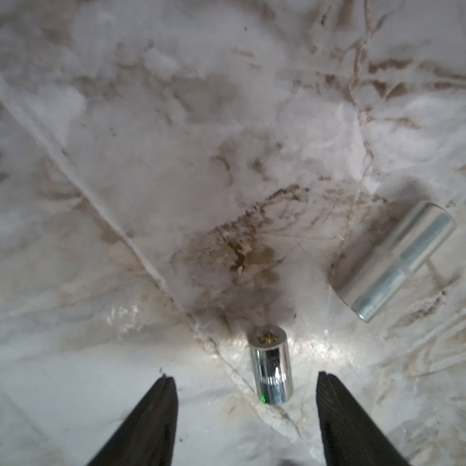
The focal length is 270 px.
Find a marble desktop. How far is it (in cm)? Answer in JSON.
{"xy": [119, 155], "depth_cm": 9.5}
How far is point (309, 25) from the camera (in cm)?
9.3
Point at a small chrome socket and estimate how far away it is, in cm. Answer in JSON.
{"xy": [270, 369], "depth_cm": 10.4}
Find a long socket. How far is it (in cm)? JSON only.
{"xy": [394, 260], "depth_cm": 10.0}
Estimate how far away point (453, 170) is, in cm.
10.9
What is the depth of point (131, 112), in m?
0.09
